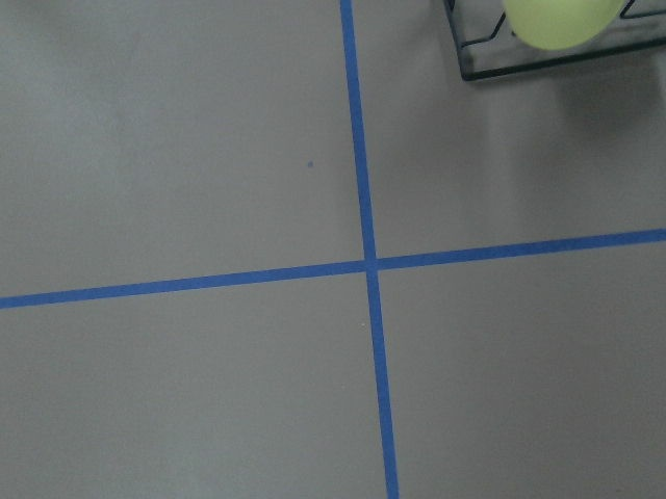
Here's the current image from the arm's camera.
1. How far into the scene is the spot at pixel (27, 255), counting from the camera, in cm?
45 cm
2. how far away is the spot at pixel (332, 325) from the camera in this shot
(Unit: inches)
16 in
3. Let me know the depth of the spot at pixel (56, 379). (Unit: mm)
439 mm
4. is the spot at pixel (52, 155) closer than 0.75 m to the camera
yes
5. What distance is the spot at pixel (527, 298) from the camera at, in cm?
39 cm
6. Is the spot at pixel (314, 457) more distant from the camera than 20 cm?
yes
